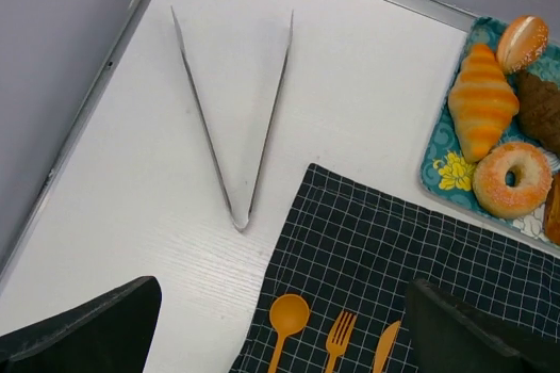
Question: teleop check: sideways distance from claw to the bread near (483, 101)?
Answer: Right: 218 mm

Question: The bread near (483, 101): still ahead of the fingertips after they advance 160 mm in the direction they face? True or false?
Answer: True

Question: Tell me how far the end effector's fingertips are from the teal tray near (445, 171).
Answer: About 410 mm

